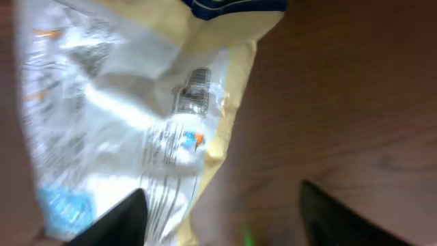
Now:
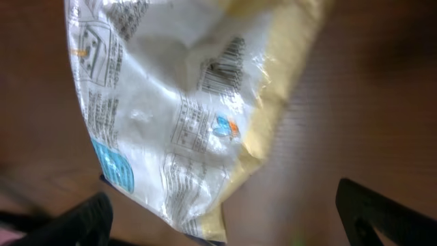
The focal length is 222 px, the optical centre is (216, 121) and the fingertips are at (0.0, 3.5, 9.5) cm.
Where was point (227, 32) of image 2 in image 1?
[189, 64]
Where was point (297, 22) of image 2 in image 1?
[246, 56]
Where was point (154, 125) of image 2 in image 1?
[123, 153]
